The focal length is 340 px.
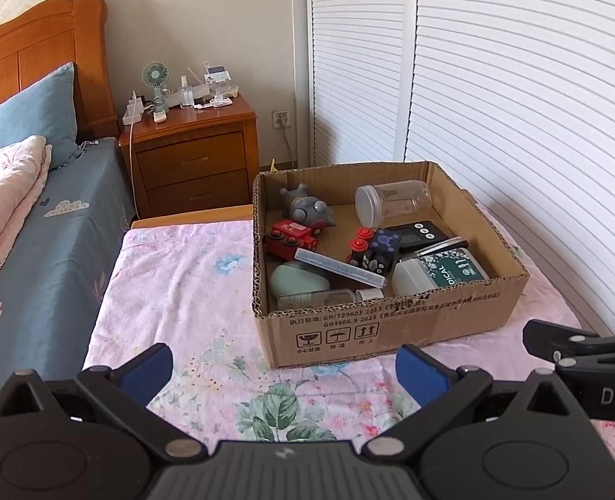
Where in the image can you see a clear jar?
[394, 201]

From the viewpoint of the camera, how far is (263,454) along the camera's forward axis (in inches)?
2.19

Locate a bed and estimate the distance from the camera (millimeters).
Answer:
(12, 242), 590 millimeters

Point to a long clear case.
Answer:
[340, 268]

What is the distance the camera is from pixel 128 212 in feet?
3.367

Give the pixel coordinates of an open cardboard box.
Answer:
[380, 329]

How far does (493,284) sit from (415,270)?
0.249 feet

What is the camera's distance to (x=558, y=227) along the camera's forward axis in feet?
1.512

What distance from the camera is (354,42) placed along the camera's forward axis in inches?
38.29

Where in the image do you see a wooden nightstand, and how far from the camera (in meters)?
(192,158), 1.114 meters

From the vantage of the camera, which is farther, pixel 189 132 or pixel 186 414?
pixel 189 132

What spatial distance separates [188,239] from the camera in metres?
0.448

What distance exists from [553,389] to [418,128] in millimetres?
809

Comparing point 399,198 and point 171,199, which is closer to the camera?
point 399,198

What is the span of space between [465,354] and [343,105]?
1.106 meters

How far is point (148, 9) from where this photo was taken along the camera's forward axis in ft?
3.327

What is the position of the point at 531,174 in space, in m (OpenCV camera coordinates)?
(0.390, -0.134, 0.496)

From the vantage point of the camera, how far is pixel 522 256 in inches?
16.21

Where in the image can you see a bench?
[178,288]

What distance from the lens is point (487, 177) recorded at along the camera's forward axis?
605 millimetres

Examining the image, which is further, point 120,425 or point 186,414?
point 186,414

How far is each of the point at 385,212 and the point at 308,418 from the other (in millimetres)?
257

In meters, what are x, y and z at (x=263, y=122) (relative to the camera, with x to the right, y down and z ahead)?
(-0.200, -0.596, 1.522)
